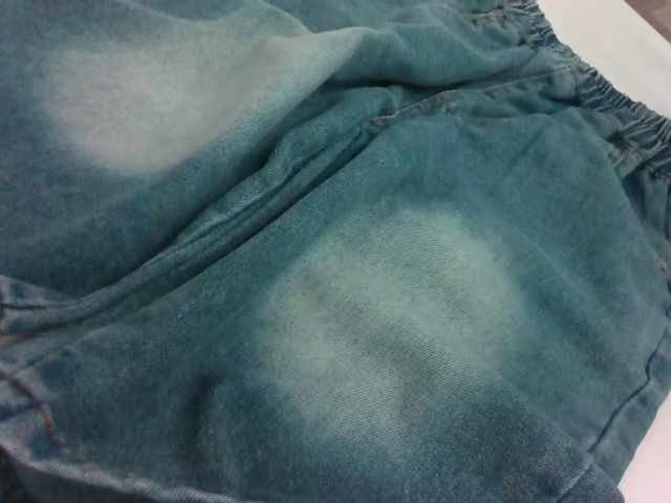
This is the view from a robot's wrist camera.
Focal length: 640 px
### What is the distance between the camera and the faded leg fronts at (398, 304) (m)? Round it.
Its depth is about 0.28 m.

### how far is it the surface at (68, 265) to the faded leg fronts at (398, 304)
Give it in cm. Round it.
Looks like 14 cm.

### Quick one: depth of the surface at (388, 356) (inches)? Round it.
Maybe 10 in.

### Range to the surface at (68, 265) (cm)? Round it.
Looks like 22 cm.

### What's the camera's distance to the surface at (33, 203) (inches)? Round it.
I'd say 9 in.

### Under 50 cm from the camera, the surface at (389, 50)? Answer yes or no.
Yes

